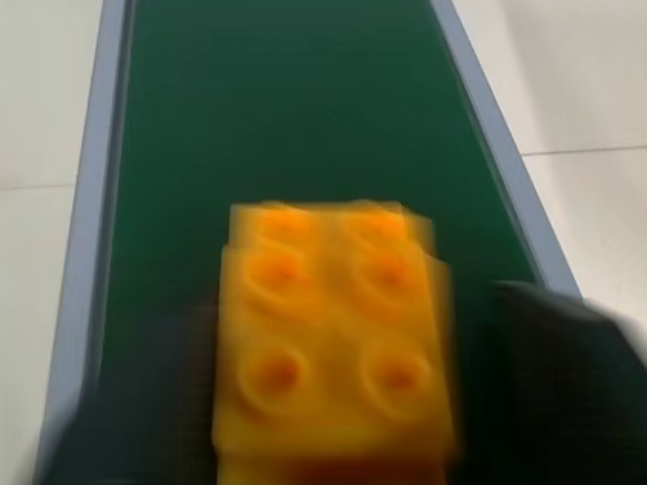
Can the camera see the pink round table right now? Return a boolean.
false

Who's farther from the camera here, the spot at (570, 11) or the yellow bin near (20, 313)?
no yellow bin in this image

Estimate, in the real 3D scene, the distance from the small yellow-orange plastic brick near (334, 387) to the spot at (68, 445). Report lengths in mm. Number only.
34

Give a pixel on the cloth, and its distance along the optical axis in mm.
not in view

